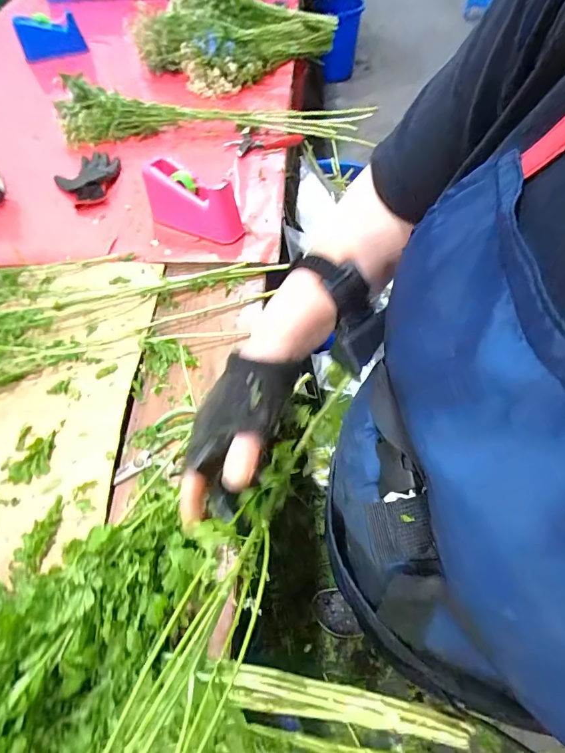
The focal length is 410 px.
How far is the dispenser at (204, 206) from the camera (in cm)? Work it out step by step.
Opposite edges: (145, 186), (242, 222)
Real span ≈ 19.9 cm
Span in the image = √((242 - 145)² + (222 - 186)²) = 103 px
Distance = focal length × real span / span in the image = 410 × 19.9 / 103 = 79.2 cm
